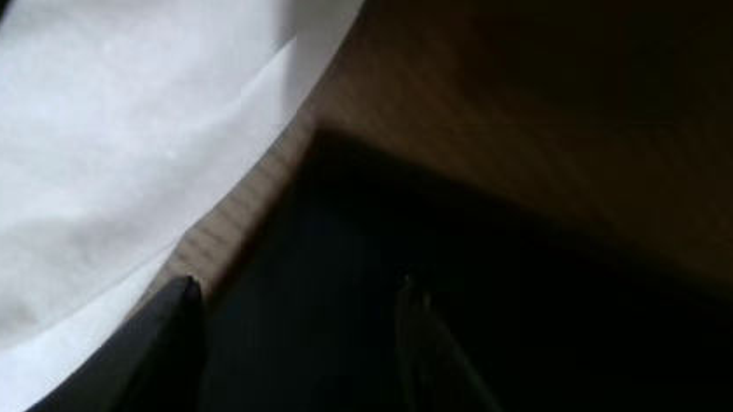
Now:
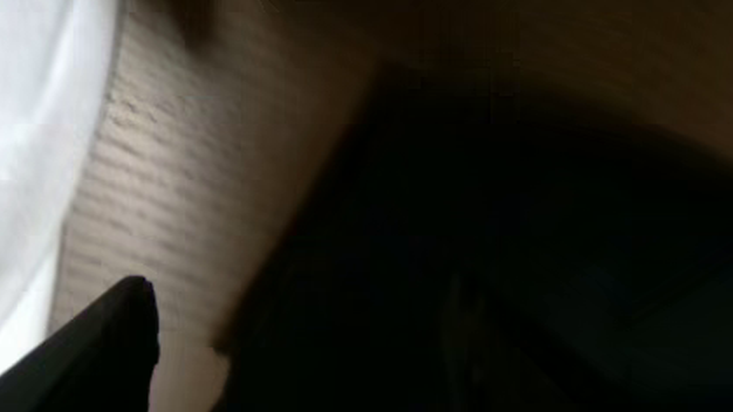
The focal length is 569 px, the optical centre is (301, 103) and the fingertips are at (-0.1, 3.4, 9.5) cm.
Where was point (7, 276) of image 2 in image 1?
[137, 244]
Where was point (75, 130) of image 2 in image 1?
[256, 136]
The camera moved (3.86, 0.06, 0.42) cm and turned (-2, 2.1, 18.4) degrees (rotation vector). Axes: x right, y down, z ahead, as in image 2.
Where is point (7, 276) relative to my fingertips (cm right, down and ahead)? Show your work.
Same point in image 1: (137, 244)
Lens distortion: small
With the camera's turn undone = (137, 244) rotated by (2, -2.1, -18.4) degrees = (166, 272)
Shift in x = 166 − 7 = 159 px
Pixels from centre = 166 − 301 = -135 px
Depth = (focal length × move right − pixels from centre × move ahead) / shift = (569 × 3.86 − (-135) × 0.42) / 159 = (2196.34 − (-56.7)) / 159 = 2253.04 / 159 = 14.2 cm
Right of the camera = (x − centre x) × depth / focal length = (7 − 301) × 14.2 / 569 = -7.3 cm
Down from the camera = (y − centre y) × depth / focal length = (276 − 103) × 14.2 / 569 = 4.3 cm
Offset = (right, down, depth) − fingertips = (-7.3, 4.3, 14.2) − (-0.1, 3.4, 9.5) = (-7.2, 0.9, 4.7) cm
Between the fingers? no
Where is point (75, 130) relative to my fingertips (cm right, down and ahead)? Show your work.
Same point in image 1: (256, 136)
Lens distortion: small
With the camera's turn undone = (256, 136) rotated by (2, -2.1, -18.4) degrees = (245, 132)
Shift in x = 245 − 75 = 170 px
Pixels from centre = 245 − 301 = -56 px
Depth = (focal length × move right − pixels from centre × move ahead) / shift = (569 × 3.86 − (-56) × 0.42) / 170 = (2196.34 − (-23.52)) / 170 = 2219.86 / 170 = 13.1 cm
Right of the camera = (x − centre x) × depth / focal length = (75 − 301) × 13.1 / 569 = -5.2 cm
Down from the camera = (y − centre y) × depth / focal length = (130 − 103) × 13.1 / 569 = 0.6 cm
Offset = (right, down, depth) − fingertips = (-5.2, 0.6, 13.1) − (-0.1, 3.4, 9.5) = (-5.1, -2.8, 3.6) cm
Between the fingers? no
